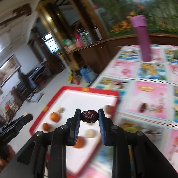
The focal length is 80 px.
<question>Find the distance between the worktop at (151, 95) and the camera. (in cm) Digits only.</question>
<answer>20.1</answer>
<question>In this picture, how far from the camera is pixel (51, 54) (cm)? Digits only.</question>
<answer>327.5</answer>
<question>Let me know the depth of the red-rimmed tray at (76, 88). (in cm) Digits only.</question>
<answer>34.1</answer>
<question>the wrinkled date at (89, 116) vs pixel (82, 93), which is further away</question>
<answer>pixel (82, 93)</answer>
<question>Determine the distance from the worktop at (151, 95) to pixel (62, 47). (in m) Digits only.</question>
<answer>2.217</answer>
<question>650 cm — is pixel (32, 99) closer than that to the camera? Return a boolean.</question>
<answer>true</answer>
